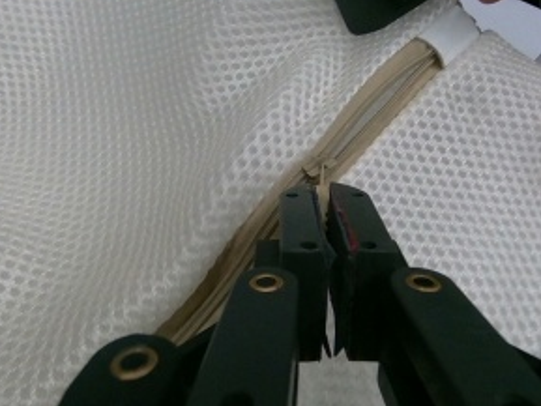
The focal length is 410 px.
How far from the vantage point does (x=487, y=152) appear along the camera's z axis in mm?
149

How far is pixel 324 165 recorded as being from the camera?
0.126m

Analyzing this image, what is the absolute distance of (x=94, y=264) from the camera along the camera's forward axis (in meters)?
0.143

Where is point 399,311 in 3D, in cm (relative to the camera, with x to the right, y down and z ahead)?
(2.1, 1.7, 6.4)

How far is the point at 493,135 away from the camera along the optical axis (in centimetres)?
15.0

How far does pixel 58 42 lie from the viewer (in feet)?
0.702

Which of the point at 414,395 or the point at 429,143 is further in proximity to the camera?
the point at 429,143

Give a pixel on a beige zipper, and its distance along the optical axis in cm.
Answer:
(371, 113), 14.6 cm

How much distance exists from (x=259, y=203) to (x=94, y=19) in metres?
0.159

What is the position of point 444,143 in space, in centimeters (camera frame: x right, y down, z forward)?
(6.3, -2.2, 14.6)

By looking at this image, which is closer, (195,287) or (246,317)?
(246,317)

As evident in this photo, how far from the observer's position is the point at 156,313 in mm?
119

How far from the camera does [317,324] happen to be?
7.8 cm

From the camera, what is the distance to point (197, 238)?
0.126 metres

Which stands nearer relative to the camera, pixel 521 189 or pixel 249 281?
pixel 249 281

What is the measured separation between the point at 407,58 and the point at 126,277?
12.8cm

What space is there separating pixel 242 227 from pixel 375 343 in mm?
61
